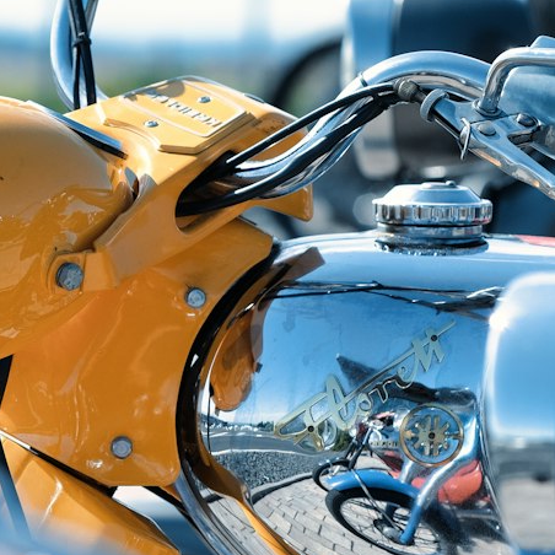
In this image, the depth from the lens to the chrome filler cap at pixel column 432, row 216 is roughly 1.92m.
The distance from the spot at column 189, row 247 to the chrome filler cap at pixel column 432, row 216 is 0.16m.
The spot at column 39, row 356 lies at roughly 1.90m from the camera.
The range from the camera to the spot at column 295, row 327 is 1.90m.
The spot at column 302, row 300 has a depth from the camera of 1.90m.
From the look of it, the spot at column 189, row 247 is 1.90m from the camera.
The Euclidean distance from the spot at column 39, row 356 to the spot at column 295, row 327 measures 0.16m.
